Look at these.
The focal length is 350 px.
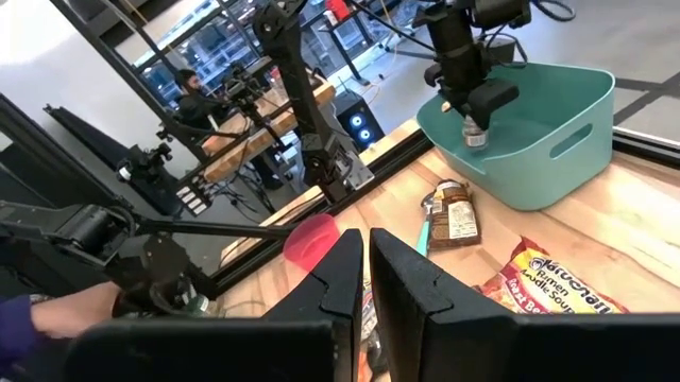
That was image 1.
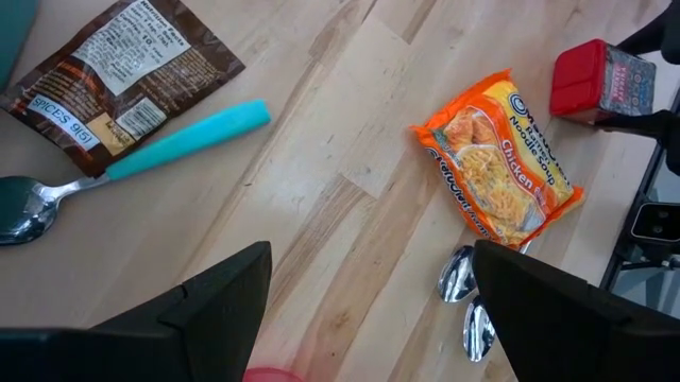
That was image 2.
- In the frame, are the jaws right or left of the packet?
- Right
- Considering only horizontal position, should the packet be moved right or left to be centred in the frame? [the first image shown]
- Left
